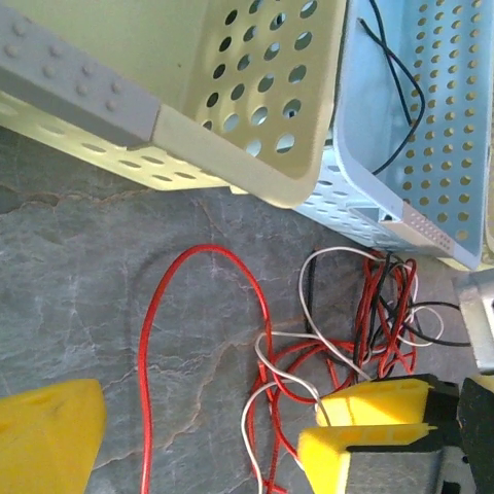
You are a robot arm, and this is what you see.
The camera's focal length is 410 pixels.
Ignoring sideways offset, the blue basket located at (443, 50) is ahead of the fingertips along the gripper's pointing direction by 0.330 m.
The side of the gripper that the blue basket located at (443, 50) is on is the right.
